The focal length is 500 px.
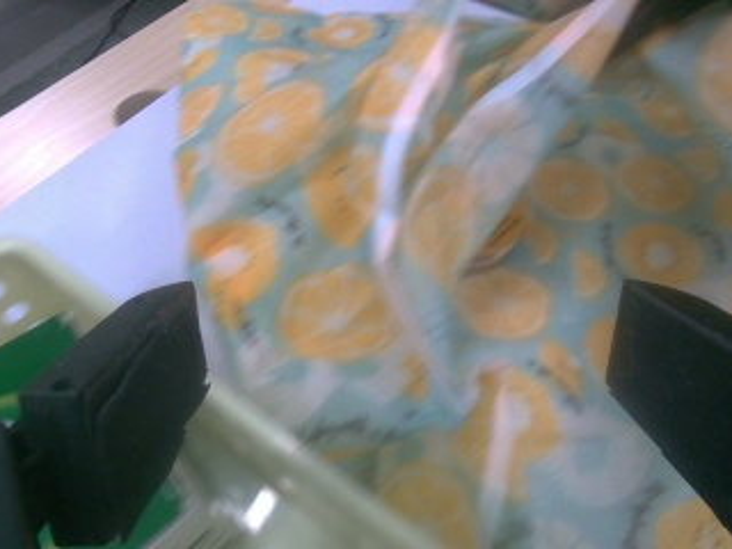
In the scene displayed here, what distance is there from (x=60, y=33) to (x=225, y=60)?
5.560ft

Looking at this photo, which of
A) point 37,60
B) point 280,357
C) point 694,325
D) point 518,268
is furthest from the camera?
point 37,60

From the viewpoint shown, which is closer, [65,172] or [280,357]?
[280,357]

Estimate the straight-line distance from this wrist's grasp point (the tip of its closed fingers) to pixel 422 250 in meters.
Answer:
0.073

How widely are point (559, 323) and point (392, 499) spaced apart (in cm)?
12.8

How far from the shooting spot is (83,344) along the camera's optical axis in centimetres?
7.0

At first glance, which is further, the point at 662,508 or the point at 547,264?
the point at 547,264

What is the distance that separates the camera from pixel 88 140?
0.360 m

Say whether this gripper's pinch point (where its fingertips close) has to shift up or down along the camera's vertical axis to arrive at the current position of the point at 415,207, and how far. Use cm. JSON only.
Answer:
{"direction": "up", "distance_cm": 3.2}

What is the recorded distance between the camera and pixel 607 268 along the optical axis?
10.74 inches

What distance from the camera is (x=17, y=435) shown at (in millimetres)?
60

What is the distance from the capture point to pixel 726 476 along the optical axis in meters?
0.071

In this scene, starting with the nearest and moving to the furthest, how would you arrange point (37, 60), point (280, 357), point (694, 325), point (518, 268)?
point (694, 325) → point (280, 357) → point (518, 268) → point (37, 60)

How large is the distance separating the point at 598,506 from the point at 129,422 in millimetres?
213

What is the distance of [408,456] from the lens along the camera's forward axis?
0.690 feet

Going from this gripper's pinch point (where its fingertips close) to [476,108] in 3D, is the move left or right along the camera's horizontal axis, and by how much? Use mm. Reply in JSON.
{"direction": "right", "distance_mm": 33}

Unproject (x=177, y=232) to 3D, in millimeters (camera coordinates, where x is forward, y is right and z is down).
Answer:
(292, -112, -25)

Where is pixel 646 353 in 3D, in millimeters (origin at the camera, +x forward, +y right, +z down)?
(87, 49, 14)

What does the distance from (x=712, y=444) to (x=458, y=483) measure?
0.154 metres

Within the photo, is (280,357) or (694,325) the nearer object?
(694,325)

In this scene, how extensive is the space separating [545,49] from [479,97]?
3.0 cm

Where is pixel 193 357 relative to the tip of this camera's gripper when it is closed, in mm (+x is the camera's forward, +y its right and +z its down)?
(-27, -38, 7)

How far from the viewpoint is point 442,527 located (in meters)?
0.203

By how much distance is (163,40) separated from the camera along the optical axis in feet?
1.401

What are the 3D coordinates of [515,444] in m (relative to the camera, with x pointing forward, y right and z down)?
(0.227, 0.068, 0.078)

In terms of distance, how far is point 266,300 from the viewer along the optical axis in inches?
7.81

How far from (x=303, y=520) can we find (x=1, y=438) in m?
0.176
